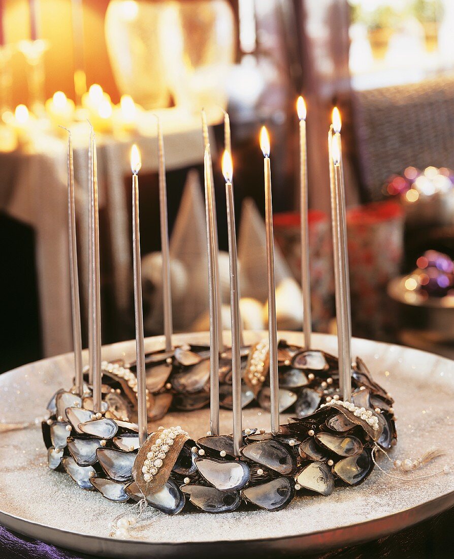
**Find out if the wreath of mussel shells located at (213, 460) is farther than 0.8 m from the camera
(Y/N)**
Y

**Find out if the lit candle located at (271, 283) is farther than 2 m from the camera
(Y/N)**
N

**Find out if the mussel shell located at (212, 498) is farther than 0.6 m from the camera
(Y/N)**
Y

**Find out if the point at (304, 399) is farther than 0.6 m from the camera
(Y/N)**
Y

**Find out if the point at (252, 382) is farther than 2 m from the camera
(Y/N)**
N

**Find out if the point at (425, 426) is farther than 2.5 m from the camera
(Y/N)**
N

